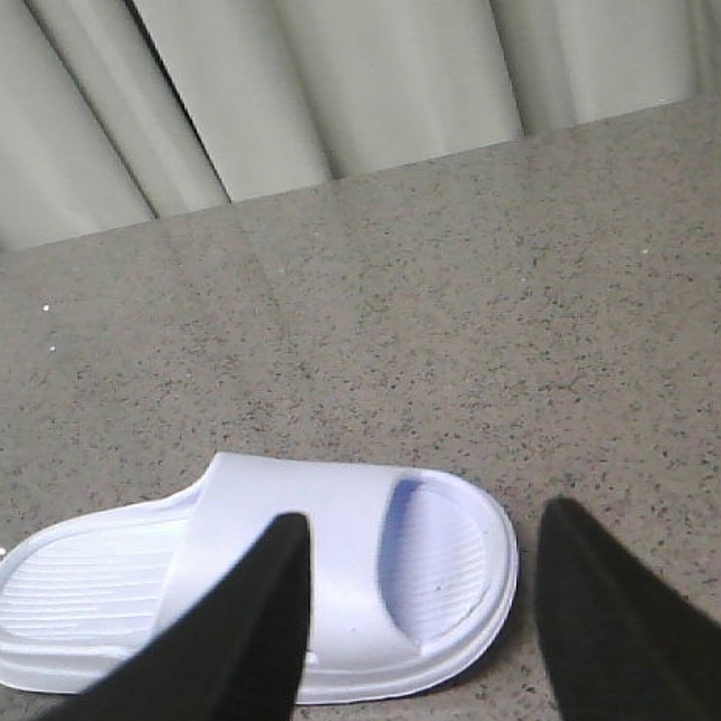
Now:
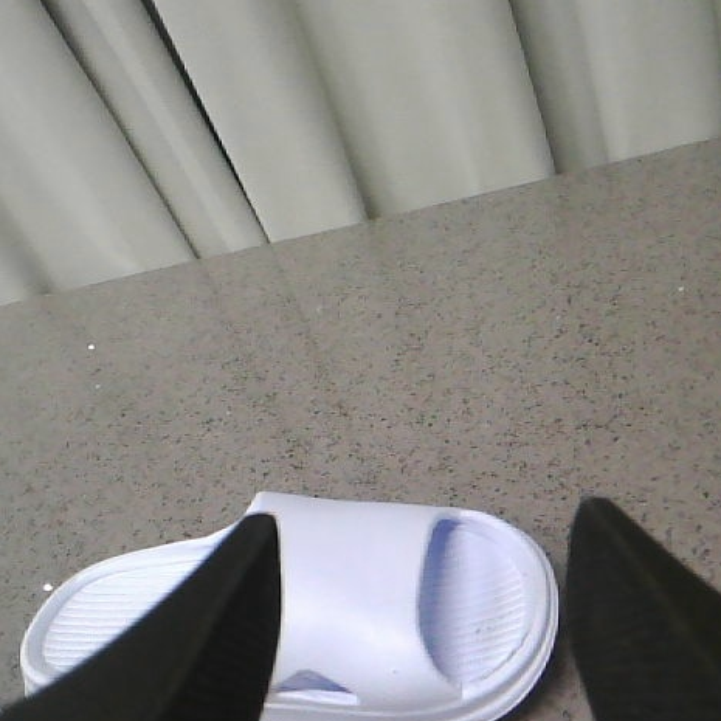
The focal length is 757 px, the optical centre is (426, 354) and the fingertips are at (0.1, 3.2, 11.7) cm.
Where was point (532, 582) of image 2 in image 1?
[492, 540]
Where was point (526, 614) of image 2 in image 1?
[486, 572]
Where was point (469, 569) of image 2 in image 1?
[430, 528]
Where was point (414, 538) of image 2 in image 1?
[376, 499]
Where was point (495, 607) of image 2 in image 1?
[456, 564]
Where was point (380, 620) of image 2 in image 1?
[340, 580]
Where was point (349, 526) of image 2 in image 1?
[310, 486]
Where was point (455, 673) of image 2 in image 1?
[414, 630]
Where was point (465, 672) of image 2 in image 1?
[425, 629]
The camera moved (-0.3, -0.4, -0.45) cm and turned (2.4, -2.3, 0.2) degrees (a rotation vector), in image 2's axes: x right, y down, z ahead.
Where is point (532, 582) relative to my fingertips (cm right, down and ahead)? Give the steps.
Same point in image 1: (492, 540)
Lens distortion: small
With the camera's turn undone = (492, 540) rotated by (-2.4, 2.3, -0.2) degrees = (524, 575)
Shift in x = 524 - 532 = -8 px, too small to triangulate
Depth: about 28.9 cm
Right of the camera = (x - centre x) * depth / focal length = (532 - 426) * 28.9 / 757 = 4.0 cm
Down from the camera = (y - centre y) * depth / focal length = (582 - 354) * 28.9 / 757 = 8.7 cm
Offset = (right, down, depth) - fingertips = (4.0, 8.7, 28.9) - (0.1, 3.2, 11.7) = (3.9, 5.5, 17.2) cm
Would the fingertips close on that exact spot? no
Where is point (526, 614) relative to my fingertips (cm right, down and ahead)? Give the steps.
Same point in image 1: (486, 572)
Lens distortion: small
With the camera's turn undone = (486, 572) rotated by (-2.4, 2.3, -0.2) degrees = (519, 607)
Shift in x = 519 - 526 = -7 px, too small to triangulate
Depth: about 27.9 cm
Right of the camera = (x - centre x) * depth / focal length = (526 - 426) * 27.9 / 757 = 3.7 cm
Down from the camera = (y - centre y) * depth / focal length = (614 - 354) * 27.9 / 757 = 9.6 cm
Offset = (right, down, depth) - fingertips = (3.7, 9.6, 27.9) - (0.1, 3.2, 11.7) = (3.6, 6.4, 16.2) cm
Would the fingertips close on that exact spot? no
